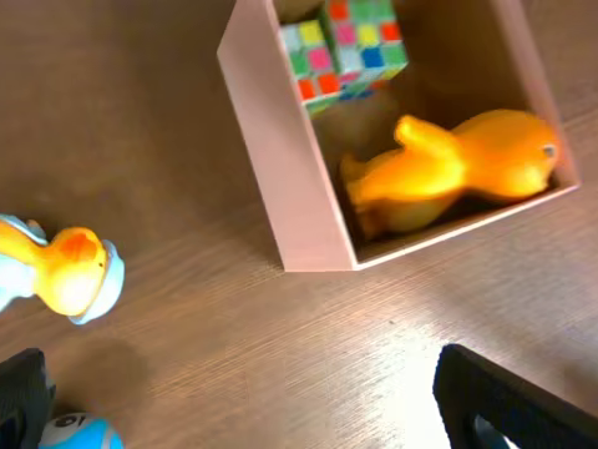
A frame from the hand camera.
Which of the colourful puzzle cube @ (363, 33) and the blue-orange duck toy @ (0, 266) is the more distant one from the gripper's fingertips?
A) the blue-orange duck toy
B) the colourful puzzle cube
B) the colourful puzzle cube
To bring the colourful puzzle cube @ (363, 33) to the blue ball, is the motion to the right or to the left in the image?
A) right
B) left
B) left
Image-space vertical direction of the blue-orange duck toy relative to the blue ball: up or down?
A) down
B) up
B) up
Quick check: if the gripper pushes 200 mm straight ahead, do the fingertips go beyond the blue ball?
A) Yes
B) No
A) Yes
